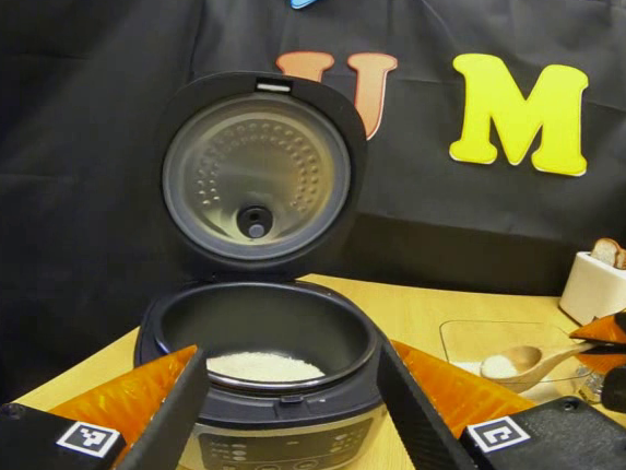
greater camera distance (the spot at pixel [500, 312], the spot at pixel [223, 453]): the spot at pixel [500, 312]
estimated 3D distance, the spot at pixel [515, 124] to the spot at pixel [189, 292]: 72.6 cm
farther-by the spot at pixel [518, 0] vs the spot at pixel [284, 460]: 35.4 cm
depth of the spot at pixel [532, 154]: 63.9 cm
